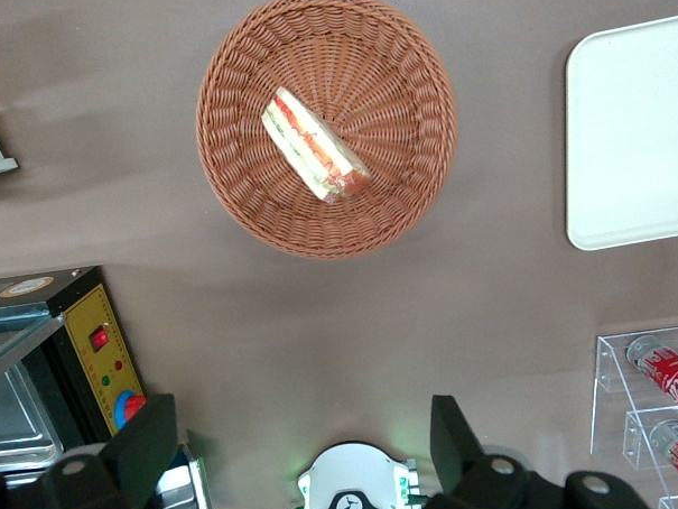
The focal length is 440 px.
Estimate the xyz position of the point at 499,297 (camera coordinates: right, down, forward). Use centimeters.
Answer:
(22.9, 6.2, 61.8)

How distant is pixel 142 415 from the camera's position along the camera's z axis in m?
0.13

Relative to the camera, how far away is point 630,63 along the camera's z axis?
20.04 inches

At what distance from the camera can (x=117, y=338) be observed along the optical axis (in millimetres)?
616

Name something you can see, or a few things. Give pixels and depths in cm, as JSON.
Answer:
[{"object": "cream tray", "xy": [640, 133], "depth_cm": 53.7}, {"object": "yellow panel", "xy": [102, 351], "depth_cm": 57.8}, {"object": "sandwich", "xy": [315, 147], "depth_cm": 45.0}, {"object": "round reddish-brown wicker basket", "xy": [235, 185], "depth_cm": 53.4}]

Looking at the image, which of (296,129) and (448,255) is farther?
(448,255)

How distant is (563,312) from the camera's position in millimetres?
624

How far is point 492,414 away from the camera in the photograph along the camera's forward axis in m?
0.69

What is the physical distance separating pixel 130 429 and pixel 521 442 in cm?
73.6

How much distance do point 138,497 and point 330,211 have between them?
46.5 centimetres

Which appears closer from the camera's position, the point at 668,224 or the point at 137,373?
the point at 668,224

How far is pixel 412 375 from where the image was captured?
2.183ft

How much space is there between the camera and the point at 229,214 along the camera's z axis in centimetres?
58.2

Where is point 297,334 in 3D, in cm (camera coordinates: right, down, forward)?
(-6.2, 11.9, 64.4)

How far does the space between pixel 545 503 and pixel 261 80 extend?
0.51 meters

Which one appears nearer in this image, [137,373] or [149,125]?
[149,125]

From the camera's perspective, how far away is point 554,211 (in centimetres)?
57.3

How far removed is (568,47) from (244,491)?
828 millimetres
